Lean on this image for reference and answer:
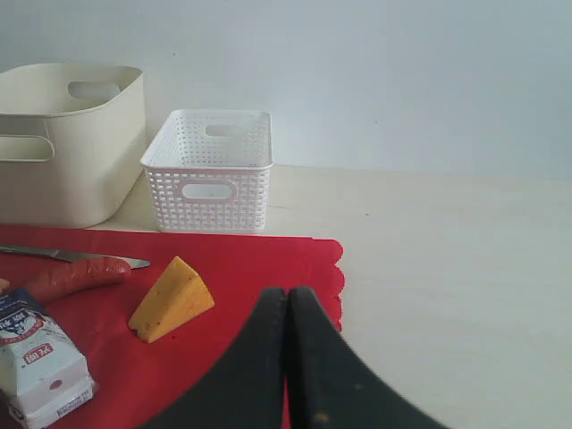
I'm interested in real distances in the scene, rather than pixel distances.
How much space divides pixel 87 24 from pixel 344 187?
1.418ft

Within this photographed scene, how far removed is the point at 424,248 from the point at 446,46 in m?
0.28

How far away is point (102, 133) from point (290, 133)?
0.951 ft

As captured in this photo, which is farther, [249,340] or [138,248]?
[138,248]

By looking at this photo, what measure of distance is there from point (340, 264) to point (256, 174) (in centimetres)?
13.4

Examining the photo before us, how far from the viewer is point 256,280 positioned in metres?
0.43

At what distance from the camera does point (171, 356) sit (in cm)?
35.0

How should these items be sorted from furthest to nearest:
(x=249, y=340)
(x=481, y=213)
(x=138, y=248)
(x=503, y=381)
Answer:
(x=481, y=213)
(x=138, y=248)
(x=503, y=381)
(x=249, y=340)

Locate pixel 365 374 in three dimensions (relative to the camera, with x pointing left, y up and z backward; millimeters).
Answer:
(-14, -31, -76)

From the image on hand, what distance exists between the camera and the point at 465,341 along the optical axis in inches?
15.22

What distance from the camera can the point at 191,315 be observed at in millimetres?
387

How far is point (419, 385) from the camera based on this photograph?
0.34 m

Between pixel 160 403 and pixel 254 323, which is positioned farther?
pixel 160 403

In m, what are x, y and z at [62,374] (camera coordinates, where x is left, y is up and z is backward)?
(0.144, -0.116, -0.289)

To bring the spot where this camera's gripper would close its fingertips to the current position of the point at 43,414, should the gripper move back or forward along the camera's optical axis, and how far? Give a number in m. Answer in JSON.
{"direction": "forward", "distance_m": 0.168}

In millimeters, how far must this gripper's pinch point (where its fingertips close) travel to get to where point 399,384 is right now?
267

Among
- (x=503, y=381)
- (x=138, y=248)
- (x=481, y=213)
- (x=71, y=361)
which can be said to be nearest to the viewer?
(x=71, y=361)

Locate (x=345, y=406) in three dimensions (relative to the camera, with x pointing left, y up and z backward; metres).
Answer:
(-0.009, -0.031, -0.066)

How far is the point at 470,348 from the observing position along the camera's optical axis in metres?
0.38

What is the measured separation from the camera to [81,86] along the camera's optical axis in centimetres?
66.0

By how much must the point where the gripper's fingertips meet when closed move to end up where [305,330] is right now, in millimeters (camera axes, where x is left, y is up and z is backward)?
(-3, 6, 28)

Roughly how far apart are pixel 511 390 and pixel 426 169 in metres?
0.40

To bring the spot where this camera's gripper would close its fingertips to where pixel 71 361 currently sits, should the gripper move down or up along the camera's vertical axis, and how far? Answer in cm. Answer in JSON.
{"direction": "down", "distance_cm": 7.5}

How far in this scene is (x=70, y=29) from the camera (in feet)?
2.08

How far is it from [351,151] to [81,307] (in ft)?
1.45

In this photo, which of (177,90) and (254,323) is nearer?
(254,323)

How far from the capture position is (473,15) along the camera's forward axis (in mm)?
575
